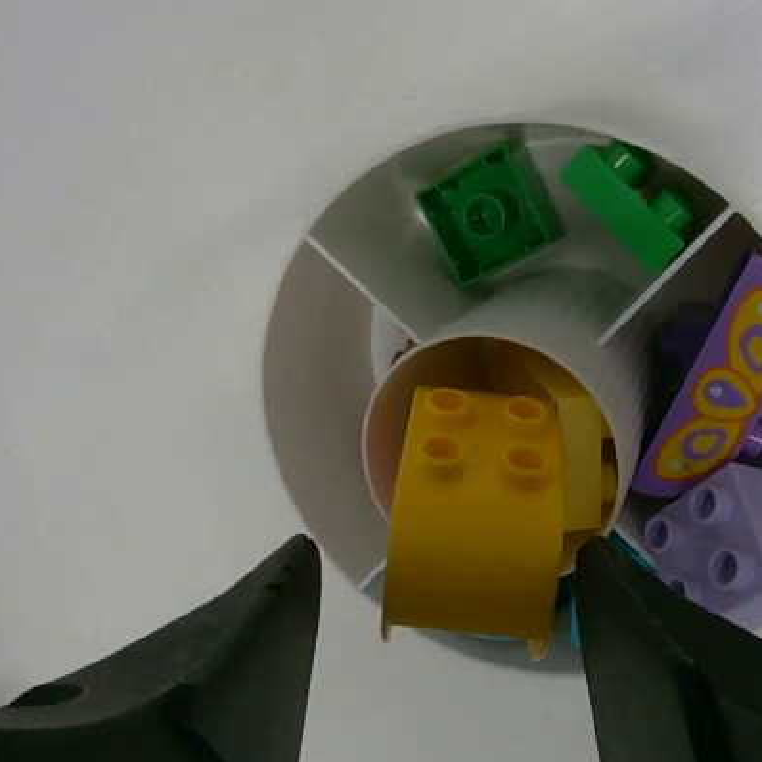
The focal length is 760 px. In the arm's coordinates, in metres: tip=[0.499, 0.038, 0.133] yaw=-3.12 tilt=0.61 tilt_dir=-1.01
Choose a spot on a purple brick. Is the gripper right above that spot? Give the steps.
Purple brick: pixel (732, 540)
Where the gripper would land: (447, 552)
Error right in the picture ≈ 0.054 m
Error up in the picture ≈ -0.007 m
Picture right, in the arm's axes = (cos(yaw), sin(yaw)) = (cos(-3.12), sin(-3.12)) = (-1.000, -0.022)
Picture up, in the arm's axes = (-sin(yaw), cos(yaw)) = (0.022, -1.000)
Move = error right × picture right + error up × picture up = 0.054 × (-1.000, -0.022) + (-0.007) × (0.022, -1.000) = (-0.054, 0.006) m
Goal = tip + move = (0.499, 0.038) + (-0.054, 0.006) = (0.445, 0.044) m
Distance to move = √((-0.054)² + 0.006²) = 0.054 m
Lined up (within 0.02 m)? 0.054 ≥ 0.02, so no
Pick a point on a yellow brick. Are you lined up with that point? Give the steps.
Yellow brick: pixel (477, 494)
Where the gripper would land: (447, 552)
Error right in the picture ≈ 0.008 m
Error up in the picture ≈ 0.016 m
Picture right, in the arm's axes = (cos(yaw), sin(yaw)) = (cos(-3.12), sin(-3.12)) = (-1.000, -0.022)
Picture up, in the arm's axes = (-sin(yaw), cos(yaw)) = (0.022, -1.000)
Move = error right × picture right + error up × picture up = 0.008 × (-1.000, -0.022) + 0.016 × (0.022, -1.000) = (-0.008, -0.016) m
Goal = tip + move = (0.499, 0.038) + (-0.008, -0.016) = (0.491, 0.022) m
Distance to move = √((-0.008)² + (-0.016)²) = 0.018 m
Lined up (within 0.02 m)? 0.018 < 0.02, so yes
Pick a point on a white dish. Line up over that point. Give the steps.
White dish: pixel (322, 355)
Where the gripper would land: (447, 552)
Error right in the picture ≈ -0.069 m
Error up in the picture ≈ 0.018 m
Picture right, in the arm's axes = (cos(yaw), sin(yaw)) = (cos(-3.12), sin(-3.12)) = (-1.000, -0.022)
Picture up, in the arm's axes = (-sin(yaw), cos(yaw)) = (0.022, -1.000)
Move = error right × picture right + error up × picture up = -0.069 × (-1.000, -0.022) + 0.018 × (0.022, -1.000) = (0.069, -0.016) m
Goal = tip + move = (0.499, 0.038) + (0.069, -0.016) = (0.568, 0.022) m
Distance to move = √(0.069² + (-0.016)²) = 0.071 m
Lined up before moving (within 0.02 m)? 0.071 ≥ 0.02, so no
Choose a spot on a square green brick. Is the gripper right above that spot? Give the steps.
Square green brick: pixel (489, 209)
Where the gripper would land: (447, 552)
Error right in the picture ≈ -0.014 m (as if seen from straight overhead; perspective puts the point's pixel right of the landing spot)
Error up in the picture ≈ 0.062 m
Picture right, in the arm's axes = (cos(yaw), sin(yaw)) = (cos(-3.12), sin(-3.12)) = (-1.000, -0.022)
Picture up, in the arm's axes = (-sin(yaw), cos(yaw)) = (0.022, -1.000)
Move = error right × picture right + error up × picture up = -0.014 × (-1.000, -0.022) + 0.062 × (0.022, -1.000) = (0.015, -0.062) m
Goal = tip + move = (0.499, 0.038) + (0.015, -0.062) = (0.514, -0.024) m
Distance to move = √(0.015² + (-0.062)²) = 0.064 m
Lined up (within 0.02 m)? 0.064 ≥ 0.02, so no
